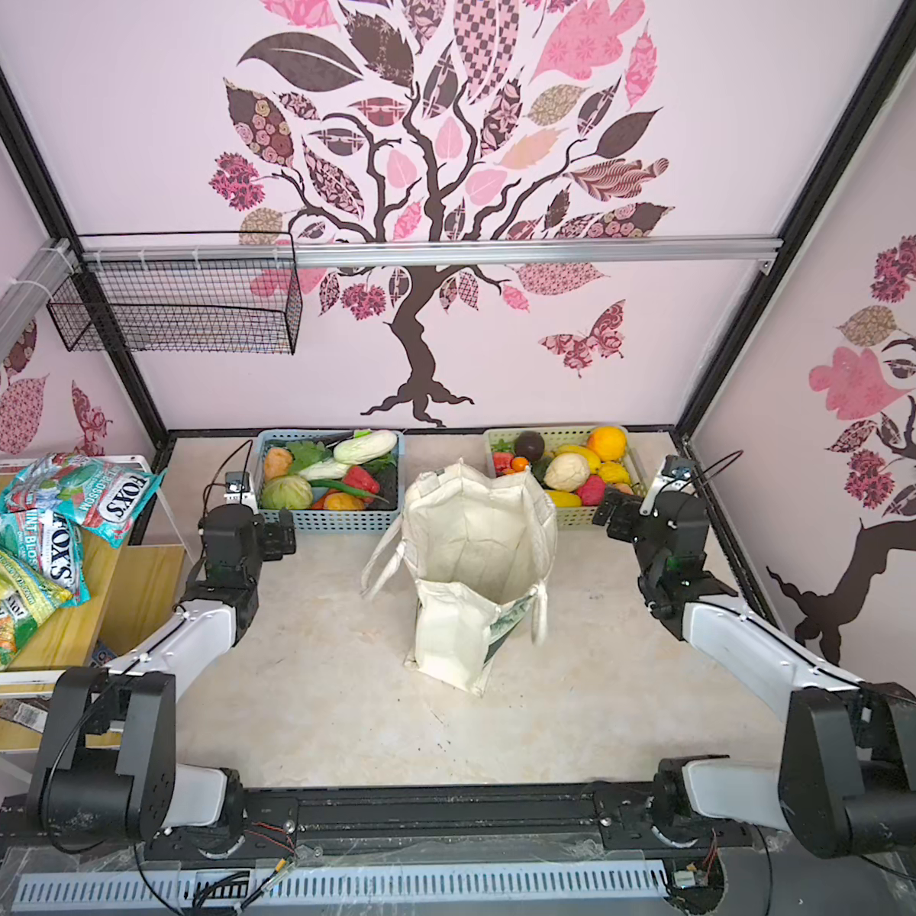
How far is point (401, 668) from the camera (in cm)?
89.8
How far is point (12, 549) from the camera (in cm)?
59.4
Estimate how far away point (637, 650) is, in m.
0.92
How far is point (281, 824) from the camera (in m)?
0.75
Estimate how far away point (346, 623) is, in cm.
95.5
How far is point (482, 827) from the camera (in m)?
0.77
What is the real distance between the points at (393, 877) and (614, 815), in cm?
30.9
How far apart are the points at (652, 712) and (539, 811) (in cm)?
23.6
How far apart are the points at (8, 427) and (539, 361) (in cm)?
94.4
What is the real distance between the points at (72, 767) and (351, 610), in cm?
55.4
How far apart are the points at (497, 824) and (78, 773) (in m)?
0.57
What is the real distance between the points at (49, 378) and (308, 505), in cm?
46.9
